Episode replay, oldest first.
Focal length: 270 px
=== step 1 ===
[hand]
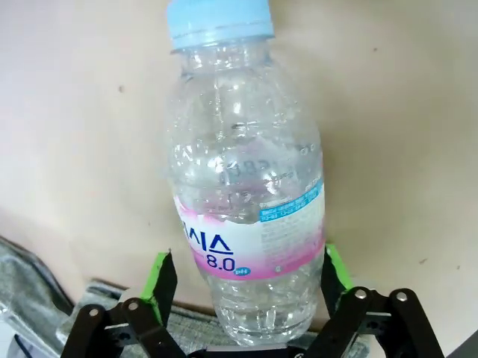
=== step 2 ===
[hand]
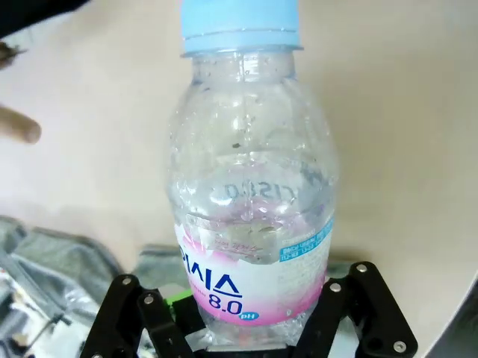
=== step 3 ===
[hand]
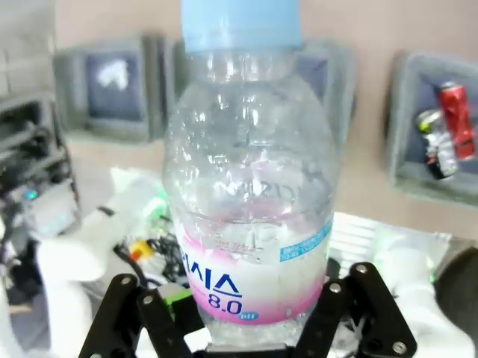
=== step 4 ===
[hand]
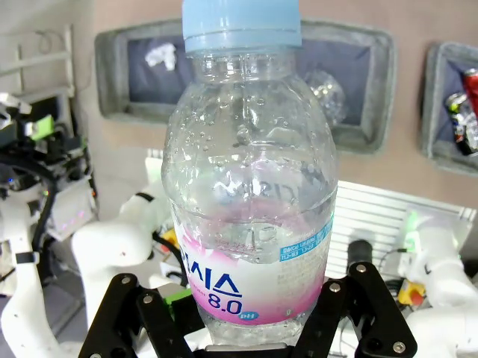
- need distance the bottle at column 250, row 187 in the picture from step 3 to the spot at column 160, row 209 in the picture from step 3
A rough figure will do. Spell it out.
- thirty-one inches
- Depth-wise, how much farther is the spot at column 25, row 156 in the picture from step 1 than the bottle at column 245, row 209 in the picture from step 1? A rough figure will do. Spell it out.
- three inches
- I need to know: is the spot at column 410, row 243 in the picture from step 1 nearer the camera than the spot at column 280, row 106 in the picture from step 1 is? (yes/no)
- no
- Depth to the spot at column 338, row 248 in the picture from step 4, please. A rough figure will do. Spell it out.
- thirty-one inches
